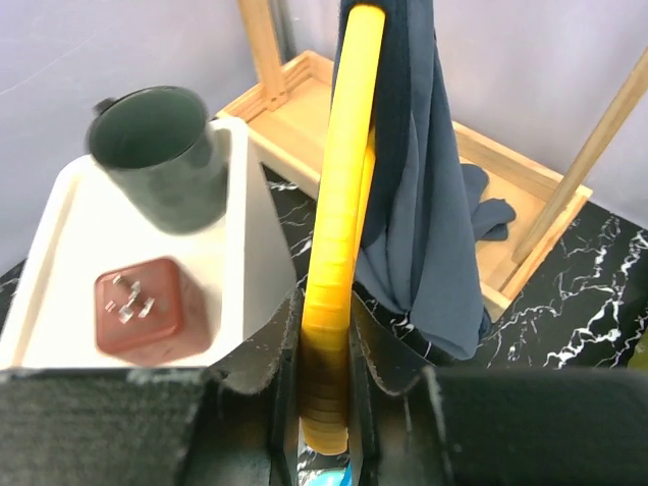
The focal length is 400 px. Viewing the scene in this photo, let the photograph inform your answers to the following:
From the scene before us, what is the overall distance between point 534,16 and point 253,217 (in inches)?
17.17

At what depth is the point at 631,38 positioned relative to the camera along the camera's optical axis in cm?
43.6

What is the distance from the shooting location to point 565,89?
0.519 m

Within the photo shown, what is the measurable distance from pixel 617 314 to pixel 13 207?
0.892 metres

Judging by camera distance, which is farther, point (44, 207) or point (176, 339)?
point (44, 207)

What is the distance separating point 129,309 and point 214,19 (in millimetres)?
632

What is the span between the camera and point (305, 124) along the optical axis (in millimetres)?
749

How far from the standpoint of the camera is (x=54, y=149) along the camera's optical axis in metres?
0.619

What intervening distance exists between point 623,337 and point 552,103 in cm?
32.5

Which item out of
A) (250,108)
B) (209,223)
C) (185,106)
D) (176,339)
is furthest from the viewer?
(250,108)

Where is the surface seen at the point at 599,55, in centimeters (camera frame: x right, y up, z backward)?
(32.7, 22.2, -46.7)

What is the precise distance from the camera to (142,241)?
34.9 cm

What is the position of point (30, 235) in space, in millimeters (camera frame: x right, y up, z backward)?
(-487, 12, -659)

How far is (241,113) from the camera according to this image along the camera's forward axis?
740 mm

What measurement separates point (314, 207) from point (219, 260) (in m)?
0.338

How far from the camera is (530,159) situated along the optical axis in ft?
1.969

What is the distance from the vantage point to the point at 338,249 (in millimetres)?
106

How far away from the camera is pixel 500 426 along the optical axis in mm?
31

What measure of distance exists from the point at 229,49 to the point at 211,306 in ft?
2.034

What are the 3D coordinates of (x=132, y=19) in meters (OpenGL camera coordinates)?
(-0.289, 0.338, -0.605)

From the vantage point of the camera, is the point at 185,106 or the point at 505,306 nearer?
the point at 185,106

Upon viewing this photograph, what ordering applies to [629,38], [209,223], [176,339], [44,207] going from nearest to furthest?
[176,339] < [209,223] < [629,38] < [44,207]
